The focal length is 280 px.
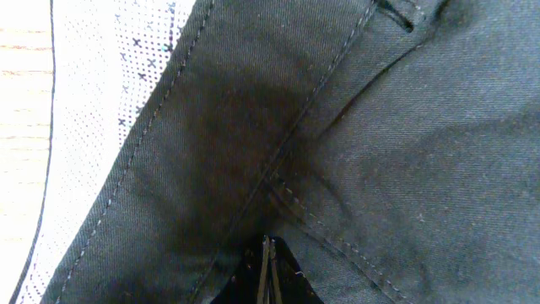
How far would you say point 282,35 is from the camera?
86 mm

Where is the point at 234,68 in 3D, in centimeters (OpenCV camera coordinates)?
(-1.2, -2.7, 8.9)

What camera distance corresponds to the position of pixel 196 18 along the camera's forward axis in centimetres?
8.3

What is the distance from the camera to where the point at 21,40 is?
8.4 cm

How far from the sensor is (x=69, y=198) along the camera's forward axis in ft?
0.308

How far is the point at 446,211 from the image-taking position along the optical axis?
9.7 cm

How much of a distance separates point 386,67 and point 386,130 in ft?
0.069

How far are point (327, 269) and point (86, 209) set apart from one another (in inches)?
3.46

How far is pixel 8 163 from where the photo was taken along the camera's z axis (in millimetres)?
92

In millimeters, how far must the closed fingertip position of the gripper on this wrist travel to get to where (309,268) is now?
18

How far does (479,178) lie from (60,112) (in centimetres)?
14.4

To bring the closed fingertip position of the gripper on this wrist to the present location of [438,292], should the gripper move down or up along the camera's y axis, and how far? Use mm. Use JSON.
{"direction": "down", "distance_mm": 18}

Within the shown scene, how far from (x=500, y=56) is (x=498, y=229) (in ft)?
0.194

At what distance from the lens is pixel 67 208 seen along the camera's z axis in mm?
95

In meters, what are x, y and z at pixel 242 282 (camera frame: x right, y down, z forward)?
(-0.007, 0.029, 0.062)

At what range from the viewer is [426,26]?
89 mm

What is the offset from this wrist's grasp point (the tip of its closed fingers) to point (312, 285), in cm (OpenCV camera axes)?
(1.6, 1.5, 0.6)

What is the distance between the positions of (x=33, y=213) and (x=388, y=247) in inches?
5.00

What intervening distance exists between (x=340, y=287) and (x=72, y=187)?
0.102m

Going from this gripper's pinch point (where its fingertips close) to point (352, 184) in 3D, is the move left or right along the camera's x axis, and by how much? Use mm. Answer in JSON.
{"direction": "right", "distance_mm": 30}

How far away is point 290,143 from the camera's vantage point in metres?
0.095

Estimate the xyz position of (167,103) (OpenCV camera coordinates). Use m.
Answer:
(-0.034, -0.016, 0.088)
